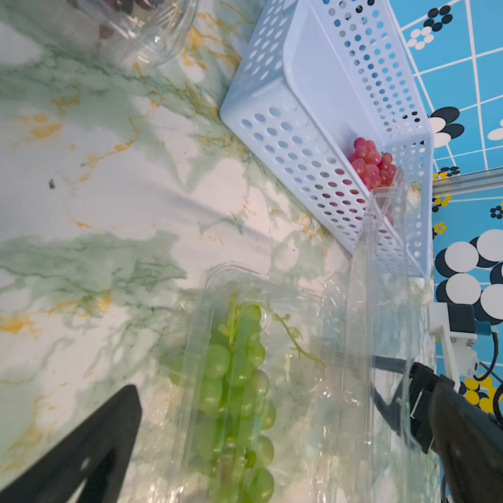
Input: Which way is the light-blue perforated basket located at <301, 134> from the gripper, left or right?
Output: right
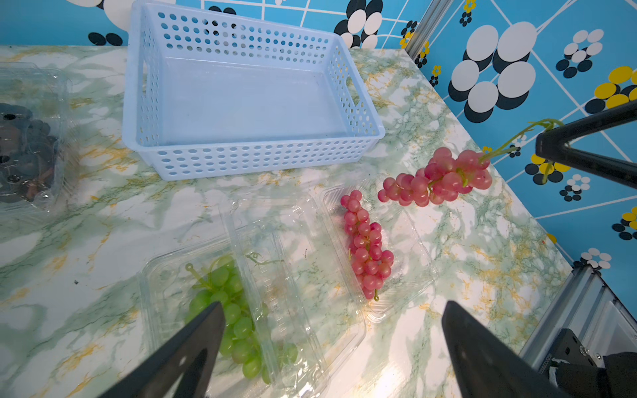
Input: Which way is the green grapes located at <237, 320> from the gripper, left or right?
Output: left
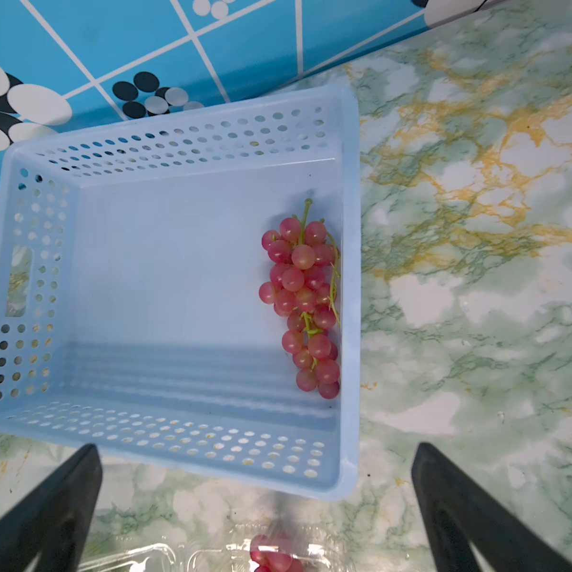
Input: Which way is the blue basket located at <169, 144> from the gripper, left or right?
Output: left
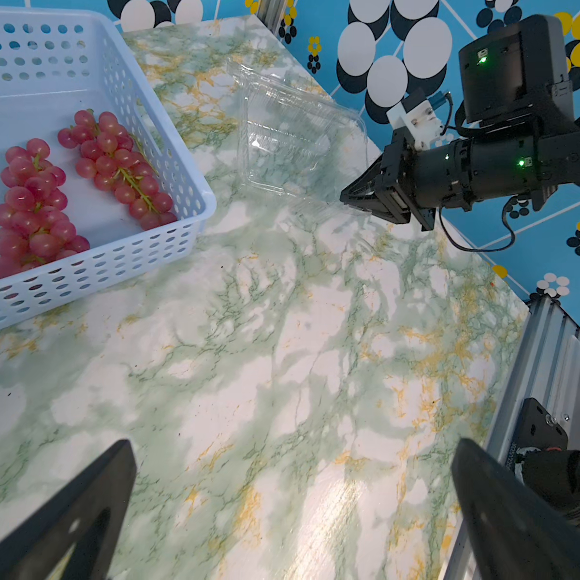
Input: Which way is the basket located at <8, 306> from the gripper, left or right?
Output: left
